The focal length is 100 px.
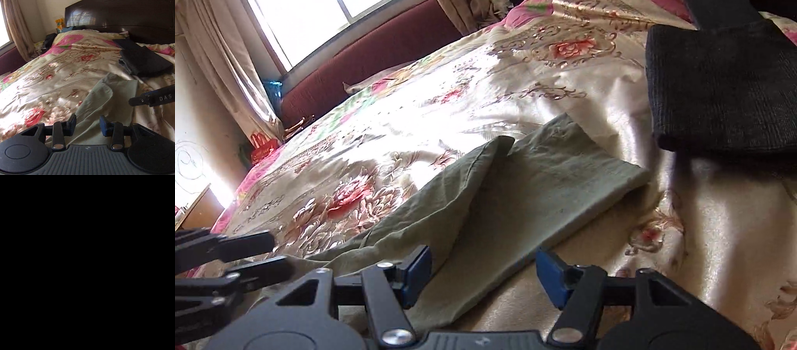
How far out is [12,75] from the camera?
2.641 feet

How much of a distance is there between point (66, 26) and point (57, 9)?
0.48 metres

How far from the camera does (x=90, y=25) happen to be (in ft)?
3.38

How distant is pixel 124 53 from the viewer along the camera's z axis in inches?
17.01

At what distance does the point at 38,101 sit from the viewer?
36.2 cm

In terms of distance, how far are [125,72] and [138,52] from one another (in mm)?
153

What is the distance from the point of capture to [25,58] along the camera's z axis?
1660 mm

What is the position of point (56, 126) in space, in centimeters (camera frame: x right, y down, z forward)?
(-3.0, 3.7, 8.9)

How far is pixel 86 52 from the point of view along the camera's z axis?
68.9 cm

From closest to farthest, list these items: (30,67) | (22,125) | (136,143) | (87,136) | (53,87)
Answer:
(136,143) < (87,136) < (22,125) < (53,87) < (30,67)

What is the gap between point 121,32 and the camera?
0.83 m

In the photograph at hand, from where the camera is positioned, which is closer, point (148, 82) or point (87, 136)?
point (87, 136)

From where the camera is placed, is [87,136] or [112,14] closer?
[87,136]

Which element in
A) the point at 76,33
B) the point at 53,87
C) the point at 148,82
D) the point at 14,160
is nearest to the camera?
the point at 14,160

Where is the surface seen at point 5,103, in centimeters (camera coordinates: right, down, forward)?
(-45.3, 7.9, 40.9)

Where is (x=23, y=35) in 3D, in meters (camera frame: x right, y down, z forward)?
(-1.251, -1.048, 1.495)

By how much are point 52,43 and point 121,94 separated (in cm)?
140.5

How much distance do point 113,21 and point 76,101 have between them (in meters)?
0.92

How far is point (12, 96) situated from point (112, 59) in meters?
0.60

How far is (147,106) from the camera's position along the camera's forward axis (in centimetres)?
23.8

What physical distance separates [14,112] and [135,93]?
0.47 metres

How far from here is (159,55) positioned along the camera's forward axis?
1.327ft
